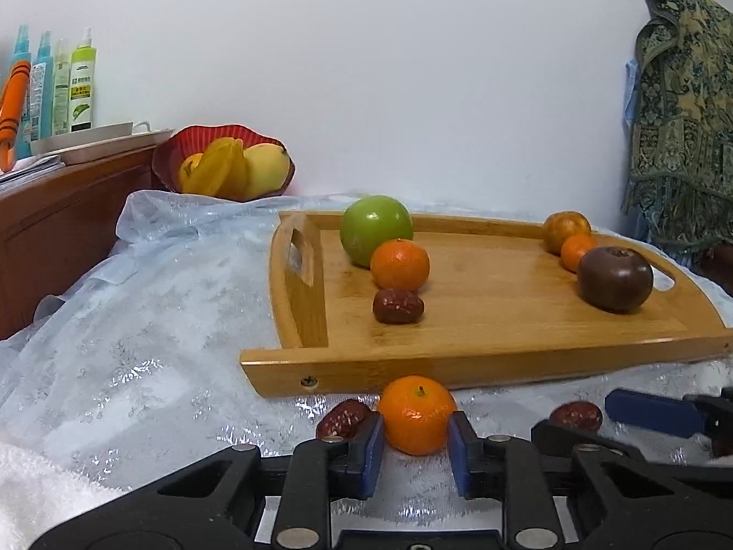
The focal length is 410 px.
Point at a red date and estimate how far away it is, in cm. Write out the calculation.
Pixel: (397, 306)
Opposite edges: (372, 305), (423, 309)
Size in the image = sqrt((423 - 372)**2 + (309 - 305)**2) = 51 px
Physical size ~ 3.1 cm
Distance = focal length * physical size / size in the image = 410 * 3.1 / 51 = 24.9 cm
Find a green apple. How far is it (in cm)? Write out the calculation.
Pixel: (376, 228)
Opposite edges: (342, 246), (405, 206)
Size in the image = sqrt((405 - 342)**2 + (246 - 206)**2) = 75 px
Physical size ~ 5.7 cm
Distance = focal length * physical size / size in the image = 410 * 5.7 / 75 = 31.2 cm
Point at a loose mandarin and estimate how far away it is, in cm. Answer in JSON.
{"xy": [416, 422], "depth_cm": 15.2}
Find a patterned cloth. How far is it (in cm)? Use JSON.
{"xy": [704, 131], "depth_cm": 64.7}
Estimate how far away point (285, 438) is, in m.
0.169
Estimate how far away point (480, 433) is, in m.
0.187
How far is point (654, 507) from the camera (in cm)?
6.2
